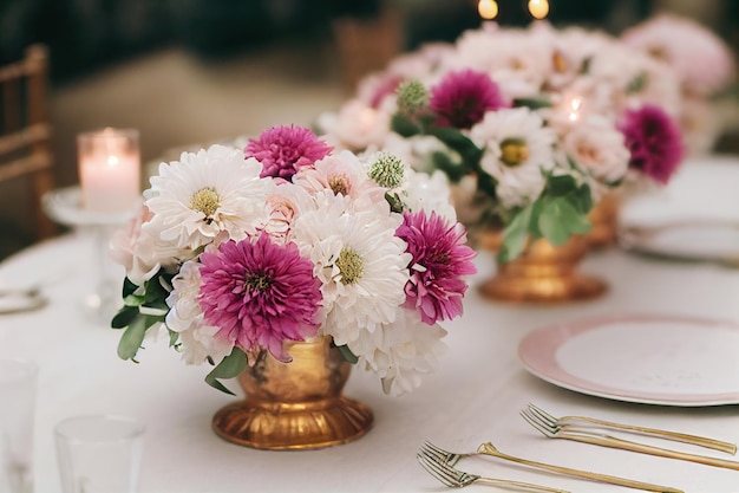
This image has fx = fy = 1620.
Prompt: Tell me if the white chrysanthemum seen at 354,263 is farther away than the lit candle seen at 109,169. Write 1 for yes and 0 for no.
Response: 0

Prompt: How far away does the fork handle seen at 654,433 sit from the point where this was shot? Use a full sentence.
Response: The camera is separated from the fork handle seen at 654,433 by 1.30 m.

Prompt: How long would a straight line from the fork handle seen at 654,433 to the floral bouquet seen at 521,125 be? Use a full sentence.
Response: The estimated distance from the floral bouquet seen at 521,125 to the fork handle seen at 654,433 is 0.38 m.

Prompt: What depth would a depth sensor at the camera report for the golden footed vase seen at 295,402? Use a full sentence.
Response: By my estimate, the golden footed vase seen at 295,402 is 1.30 m from the camera.

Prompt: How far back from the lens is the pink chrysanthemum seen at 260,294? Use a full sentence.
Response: The range from the camera to the pink chrysanthemum seen at 260,294 is 1.19 m.

